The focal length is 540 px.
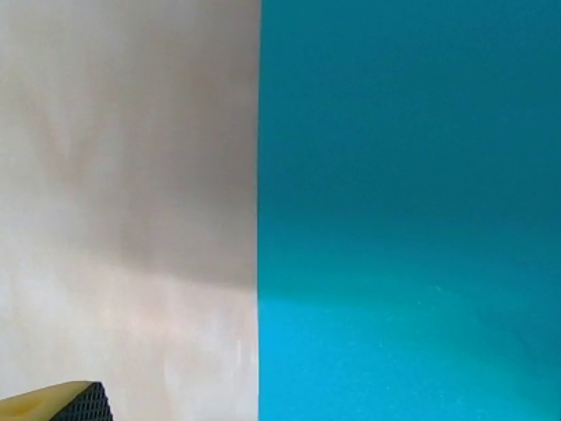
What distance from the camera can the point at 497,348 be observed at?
0.296ft

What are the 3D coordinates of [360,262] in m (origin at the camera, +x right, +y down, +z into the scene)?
(0.015, 0.009, 0.097)

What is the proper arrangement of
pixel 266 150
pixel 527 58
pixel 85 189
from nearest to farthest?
pixel 527 58 < pixel 266 150 < pixel 85 189

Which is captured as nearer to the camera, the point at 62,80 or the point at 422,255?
the point at 422,255

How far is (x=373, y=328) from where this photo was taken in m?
0.100

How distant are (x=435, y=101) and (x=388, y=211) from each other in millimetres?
20

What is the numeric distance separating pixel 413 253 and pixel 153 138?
5.6cm

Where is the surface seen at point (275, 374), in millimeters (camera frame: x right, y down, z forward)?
(-1, 34, 114)

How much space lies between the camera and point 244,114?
99 mm

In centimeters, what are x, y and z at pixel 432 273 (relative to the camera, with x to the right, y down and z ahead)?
(2.6, 1.1, 9.2)

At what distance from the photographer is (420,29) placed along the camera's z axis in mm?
81

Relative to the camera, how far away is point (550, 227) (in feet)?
0.264

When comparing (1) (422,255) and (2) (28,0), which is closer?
(1) (422,255)

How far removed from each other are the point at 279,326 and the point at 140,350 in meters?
0.038

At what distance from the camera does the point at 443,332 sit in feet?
0.308

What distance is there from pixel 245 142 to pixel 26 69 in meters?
0.053

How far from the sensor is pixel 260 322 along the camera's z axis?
11.1 cm

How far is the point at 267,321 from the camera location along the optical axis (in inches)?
4.35

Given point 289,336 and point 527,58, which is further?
point 289,336

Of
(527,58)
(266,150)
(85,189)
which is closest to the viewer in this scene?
(527,58)

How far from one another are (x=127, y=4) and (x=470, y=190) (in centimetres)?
7.1

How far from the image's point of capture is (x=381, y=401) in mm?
104

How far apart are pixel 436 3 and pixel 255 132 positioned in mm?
39
